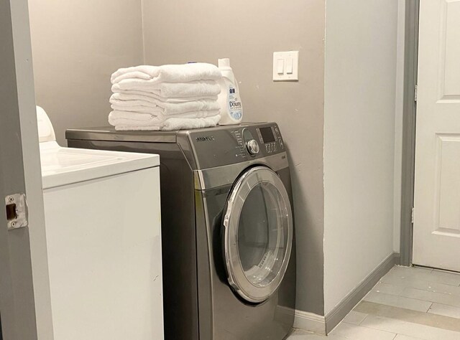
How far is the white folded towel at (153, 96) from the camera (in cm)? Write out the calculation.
Edges: (111, 95), (216, 99)
Real size ≈ 38.9 cm
Size in pixels = √((216 − 111)² + (99 − 95)²) = 105 px
Focal length ≈ 490 px
Depth = focal length × real size / size in pixels = 490 × 38.9 / 105 = 181.5 cm
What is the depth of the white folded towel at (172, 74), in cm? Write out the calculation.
Edges: (110, 77), (220, 72)
Real size ≈ 39.4 cm
Size in pixels = √((220 − 110)² + (77 − 72)²) = 110 px
Depth = focal length × real size / size in pixels = 490 × 39.4 / 110 = 175.5 cm
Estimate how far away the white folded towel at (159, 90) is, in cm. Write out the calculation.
Edges: (111, 88), (220, 90)
Real size ≈ 39.2 cm
Size in pixels = √((220 − 111)² + (90 − 88)²) = 109 px
Depth = focal length × real size / size in pixels = 490 × 39.2 / 109 = 176.2 cm
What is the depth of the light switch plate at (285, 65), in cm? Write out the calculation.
Edges: (286, 51), (286, 81)
Real size ≈ 12.9 cm
Size in pixels = 81 − 51 = 30 px
Depth = focal length × real size / size in pixels = 490 × 12.9 / 30 = 210.7 cm
